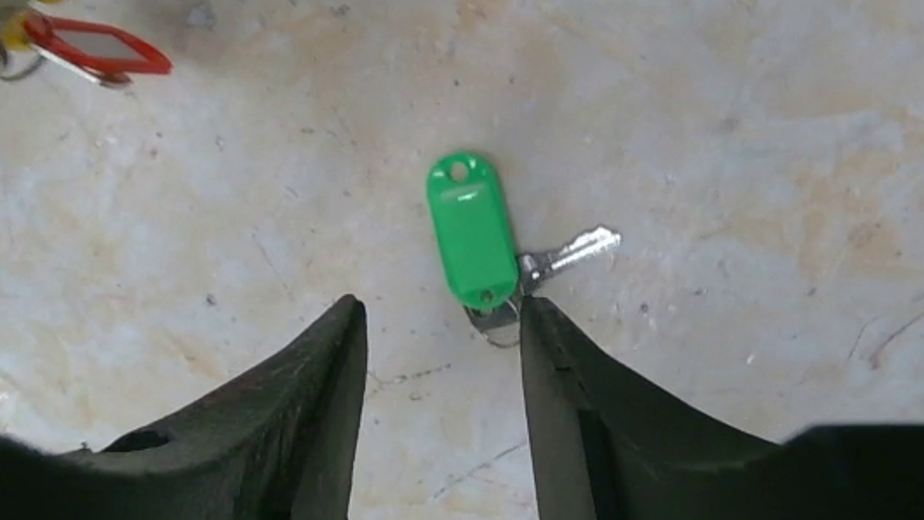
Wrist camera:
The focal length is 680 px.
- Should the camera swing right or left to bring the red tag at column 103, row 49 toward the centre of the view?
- left
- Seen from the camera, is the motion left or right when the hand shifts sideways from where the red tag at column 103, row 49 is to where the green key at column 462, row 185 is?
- right
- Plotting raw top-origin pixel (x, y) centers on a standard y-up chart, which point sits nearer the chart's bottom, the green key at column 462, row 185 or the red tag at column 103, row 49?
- the red tag
